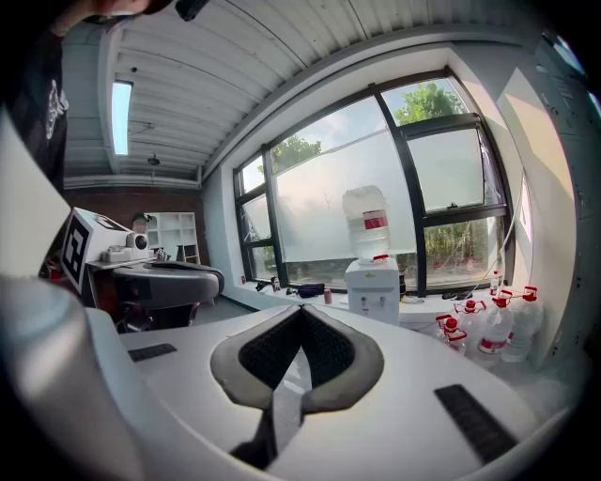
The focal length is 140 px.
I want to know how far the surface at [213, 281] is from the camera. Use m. It's about 0.113 m away.
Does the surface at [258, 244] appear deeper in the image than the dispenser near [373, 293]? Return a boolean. true
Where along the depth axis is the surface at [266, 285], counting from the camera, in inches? About 83.2 in.
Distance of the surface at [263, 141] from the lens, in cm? Looks like 195.8 cm.
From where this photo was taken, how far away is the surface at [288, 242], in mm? That's 1977 mm.
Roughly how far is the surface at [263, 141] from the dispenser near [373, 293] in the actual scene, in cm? It comes to 243.0 cm.
